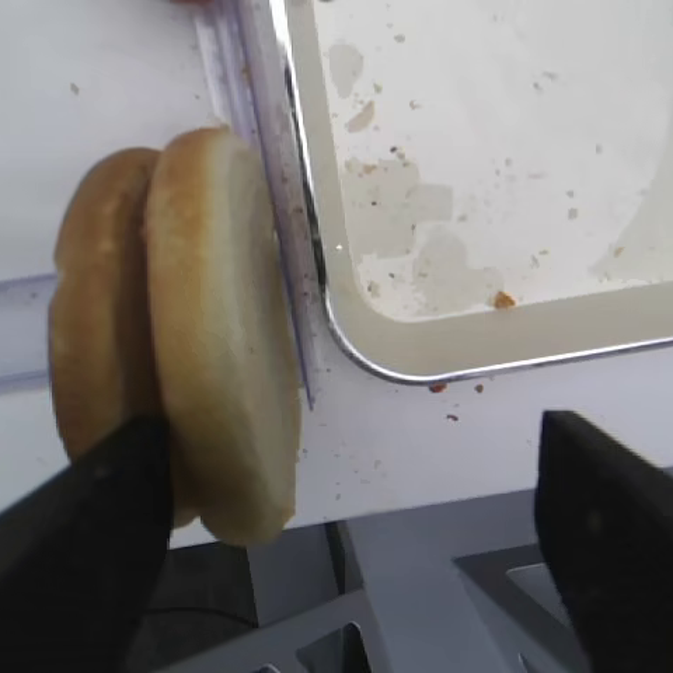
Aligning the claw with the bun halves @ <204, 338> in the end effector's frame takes 0.026 meters to the left and 0.022 meters up.
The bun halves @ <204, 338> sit 0.034 meters from the gripper's fingertips.
